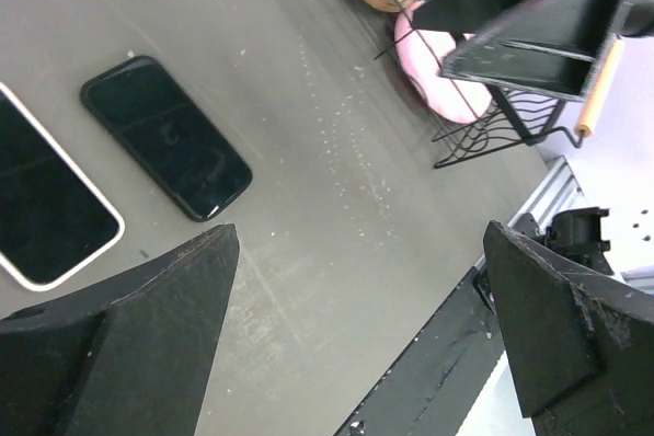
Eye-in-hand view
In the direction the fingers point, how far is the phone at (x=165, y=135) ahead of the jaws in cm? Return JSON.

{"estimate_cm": 18.9}

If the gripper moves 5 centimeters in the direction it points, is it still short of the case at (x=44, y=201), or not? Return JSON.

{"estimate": true}

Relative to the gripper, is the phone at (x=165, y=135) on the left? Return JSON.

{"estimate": true}

